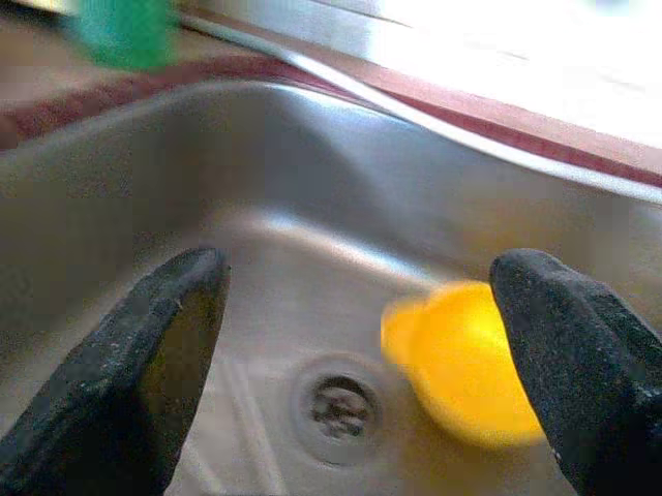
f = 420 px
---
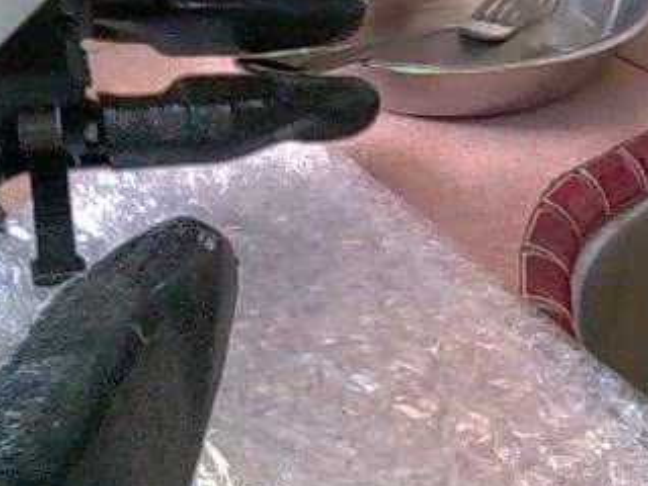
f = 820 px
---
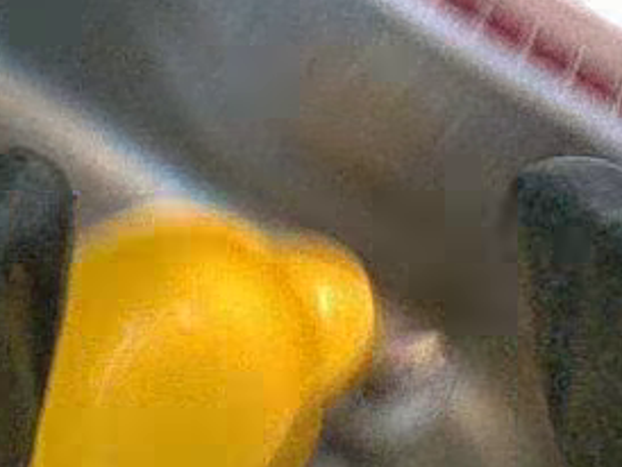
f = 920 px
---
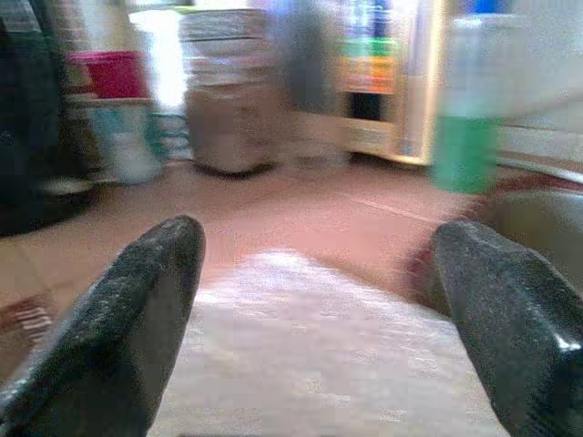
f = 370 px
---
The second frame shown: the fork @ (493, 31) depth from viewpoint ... 33 cm
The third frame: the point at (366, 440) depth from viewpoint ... 37 cm
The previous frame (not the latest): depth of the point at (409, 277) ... 38 cm
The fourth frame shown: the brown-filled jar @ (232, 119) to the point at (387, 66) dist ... 19 cm
